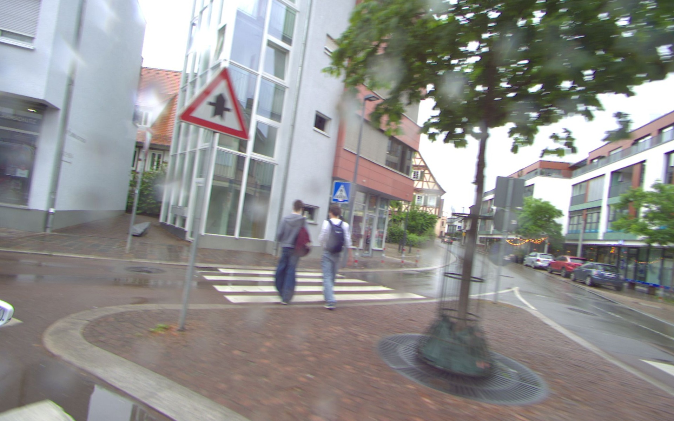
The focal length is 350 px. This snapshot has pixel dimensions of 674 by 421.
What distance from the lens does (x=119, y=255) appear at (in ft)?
28.1

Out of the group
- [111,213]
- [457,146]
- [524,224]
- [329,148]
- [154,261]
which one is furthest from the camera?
[524,224]

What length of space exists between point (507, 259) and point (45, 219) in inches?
497

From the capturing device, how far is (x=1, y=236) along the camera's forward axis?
850 centimetres

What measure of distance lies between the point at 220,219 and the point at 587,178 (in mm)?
36438

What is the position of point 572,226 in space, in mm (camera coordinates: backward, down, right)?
(-38211, 642, 25773)

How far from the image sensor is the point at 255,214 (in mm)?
14740

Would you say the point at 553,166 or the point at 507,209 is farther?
the point at 553,166

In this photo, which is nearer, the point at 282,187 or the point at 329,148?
the point at 282,187

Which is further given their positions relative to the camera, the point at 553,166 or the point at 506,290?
the point at 553,166

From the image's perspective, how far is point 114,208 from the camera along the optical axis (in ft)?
53.0

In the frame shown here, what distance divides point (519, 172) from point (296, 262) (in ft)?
157

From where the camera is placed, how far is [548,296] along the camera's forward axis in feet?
41.2

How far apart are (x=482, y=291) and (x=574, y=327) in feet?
15.7

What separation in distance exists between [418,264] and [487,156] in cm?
1402

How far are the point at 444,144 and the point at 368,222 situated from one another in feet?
42.0

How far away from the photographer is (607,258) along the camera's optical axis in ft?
123

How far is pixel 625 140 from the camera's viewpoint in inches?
135

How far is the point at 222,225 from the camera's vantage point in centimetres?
1371

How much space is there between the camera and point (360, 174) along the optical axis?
625 inches

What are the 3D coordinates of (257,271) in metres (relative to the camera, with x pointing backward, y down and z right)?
(-9.55, 1.36, -2.25)

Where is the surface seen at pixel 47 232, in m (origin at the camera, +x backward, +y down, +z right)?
(-9.86, 0.34, -8.28)

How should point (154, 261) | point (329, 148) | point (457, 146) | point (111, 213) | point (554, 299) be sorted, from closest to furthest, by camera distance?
point (457, 146) → point (154, 261) → point (554, 299) → point (329, 148) → point (111, 213)
